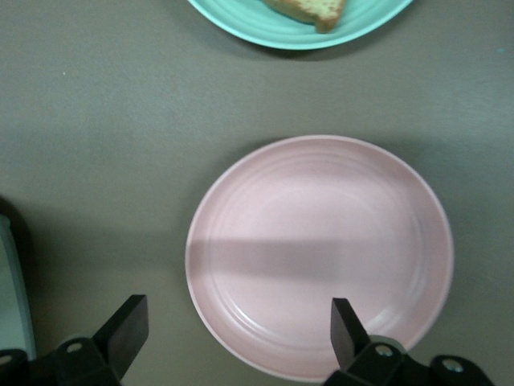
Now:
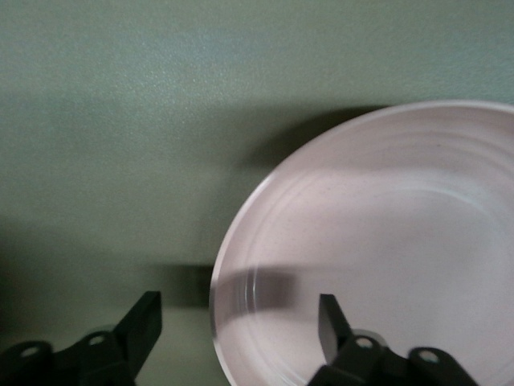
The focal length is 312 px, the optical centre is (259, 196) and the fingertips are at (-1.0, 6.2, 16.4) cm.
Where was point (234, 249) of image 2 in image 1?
[200, 227]
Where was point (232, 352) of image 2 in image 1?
[201, 296]
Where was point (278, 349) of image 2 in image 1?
[233, 298]
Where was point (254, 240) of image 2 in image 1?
[215, 221]
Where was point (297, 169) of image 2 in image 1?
[241, 173]
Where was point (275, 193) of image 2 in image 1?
[228, 190]
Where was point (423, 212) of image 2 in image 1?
[324, 204]
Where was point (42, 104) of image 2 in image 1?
[83, 135]
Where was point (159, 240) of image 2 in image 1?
[155, 222]
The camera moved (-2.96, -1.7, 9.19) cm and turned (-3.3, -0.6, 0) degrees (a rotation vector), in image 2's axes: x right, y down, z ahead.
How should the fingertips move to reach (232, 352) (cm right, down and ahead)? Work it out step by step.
Match in image 1: (201, 296)
Lens distortion: small
Corrected for the turn = (201, 296) rotated by (3.3, 0.6, 0) degrees = (205, 276)
Shift in y = 276 − 352 = -76 px
Pixels from centre = 276 − 196 = 80 px
Depth = (focal length × move down − pixels from centre × move ahead) ÷ shift = (312 × (-1.7) − 80 × 9.19) ÷ (-76) = (-530.4 − 735.2) ÷ (-76) = -1265.6 ÷ (-76) = 16.7 cm
Right of the camera = (x − centre x) × depth ÷ focal length = (232 − 259) × 16.7 ÷ 312 = -1.4 cm
Down from the camera = (y − centre y) × depth ÷ focal length = (352 − 196) × 16.7 ÷ 312 = 8.3 cm
From the fingertips = (right, down, depth) − fingertips = (-1.4, 8.3, 16.7) − (-1.0, 6.2, 16.4) = (-0.4, 2.1, 0.3) cm
If I closed now, would that point be between the fingertips? no
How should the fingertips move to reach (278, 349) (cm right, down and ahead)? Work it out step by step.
Match in image 1: (233, 298)
Lens distortion: small
Corrected for the turn = (233, 298) rotated by (3.3, 0.6, 0) degrees = (237, 278)
Shift in y = 278 − 349 = -71 px
Pixels from centre = 278 − 196 = 82 px
Depth = (focal length × move down − pixels from centre × move ahead) ÷ shift = (312 × (-1.7) − 82 × 9.19) ÷ (-71) = (-530.4 − 753.58) ÷ (-71) = -1283.98 ÷ (-71) = 18.1 cm
Right of the camera = (x − centre x) × depth ÷ focal length = (278 − 259) × 18.1 ÷ 312 = 1.1 cm
Down from the camera = (y − centre y) × depth ÷ focal length = (349 − 196) × 18.1 ÷ 312 = 8.9 cm
From the fingertips = (right, down, depth) − fingertips = (1.1, 8.9, 18.1) − (-1.0, 6.2, 16.4) = (2.1, 2.7, 1.7) cm
If I closed now, would that point be between the fingertips? no
